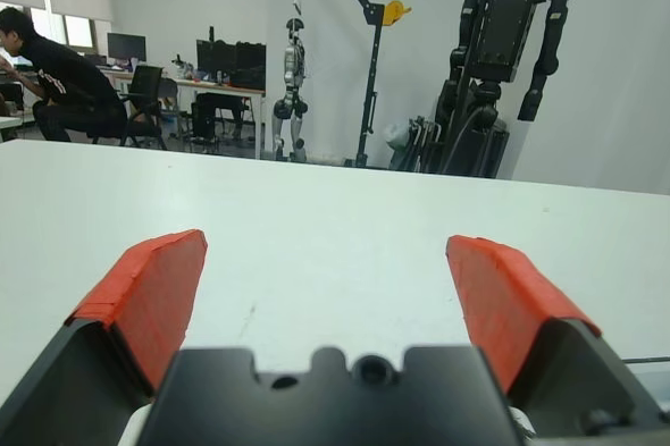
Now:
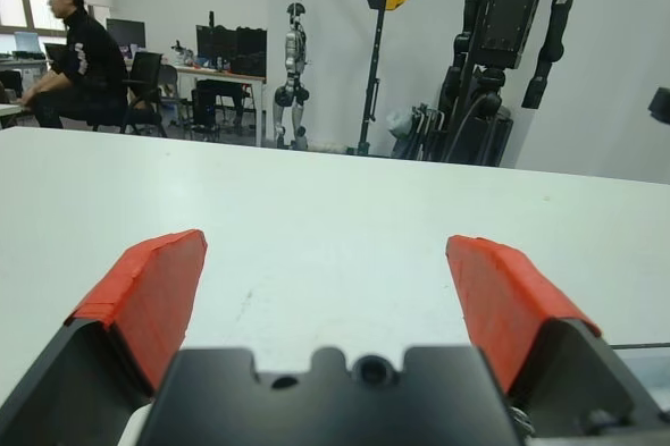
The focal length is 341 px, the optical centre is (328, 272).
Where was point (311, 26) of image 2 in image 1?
[310, 41]
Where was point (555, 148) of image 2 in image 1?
[551, 159]
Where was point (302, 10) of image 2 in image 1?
[301, 26]
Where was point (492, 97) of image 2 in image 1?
[488, 109]
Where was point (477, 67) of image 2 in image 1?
[473, 81]
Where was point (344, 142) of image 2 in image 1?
[342, 154]
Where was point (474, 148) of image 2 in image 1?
[471, 159]
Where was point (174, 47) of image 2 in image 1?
[174, 60]
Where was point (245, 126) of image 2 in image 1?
[244, 138]
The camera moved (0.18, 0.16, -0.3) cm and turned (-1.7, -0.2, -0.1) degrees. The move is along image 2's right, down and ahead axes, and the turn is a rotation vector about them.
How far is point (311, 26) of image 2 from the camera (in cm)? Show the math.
Same point in image 1: (310, 41)
Lens distortion: small
Corrected for the turn = (310, 41) rotated by (1.7, 0.2, 0.1) degrees = (311, 26)
Shift in x = 311 − 311 = 0 px, too small to triangulate
Depth ≈ 345.1 cm
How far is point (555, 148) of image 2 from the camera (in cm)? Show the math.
Same point in image 1: (551, 159)
Lens distortion: small
Corrected for the turn = (551, 159) rotated by (1.7, 0.2, 0.1) degrees = (555, 148)
Shift in x = 555 − 555 = 0 px, too small to triangulate
Depth ≈ 297.3 cm
